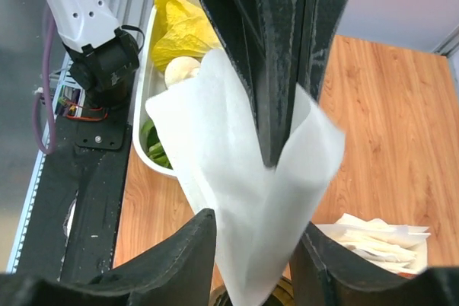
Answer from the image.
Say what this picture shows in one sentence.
A robot's black gripper is holding a white, paper-like piece over a wooden-looking table with a white container and a stack of pale papers on it.
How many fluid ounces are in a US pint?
16 fluid ounces
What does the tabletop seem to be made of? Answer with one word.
Wood
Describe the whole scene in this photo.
A black gripper holds a thin white paper item that looks like a coffee filter above a wood-grain tabletop. On the left is a white container with a yellow bag and some green items in it, next to a black strip with part of a white and black robot arm. On the right, a small stack of pale, paper-like pieces rests on the table.
